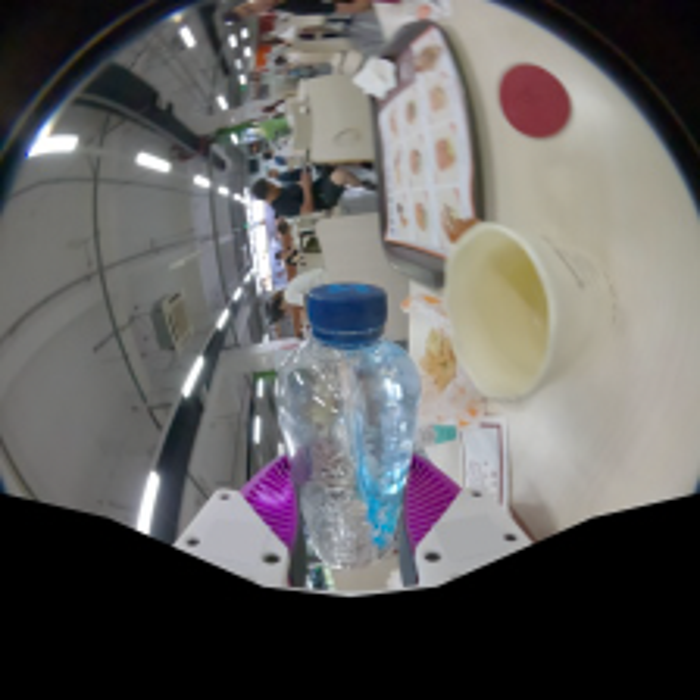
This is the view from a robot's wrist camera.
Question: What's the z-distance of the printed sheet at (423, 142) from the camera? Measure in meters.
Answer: 0.276

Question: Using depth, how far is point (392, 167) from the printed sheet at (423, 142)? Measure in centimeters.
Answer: 12.1

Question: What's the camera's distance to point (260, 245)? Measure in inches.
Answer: 269.1

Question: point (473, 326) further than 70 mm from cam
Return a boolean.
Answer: true

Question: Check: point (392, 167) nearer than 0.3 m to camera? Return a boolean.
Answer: false

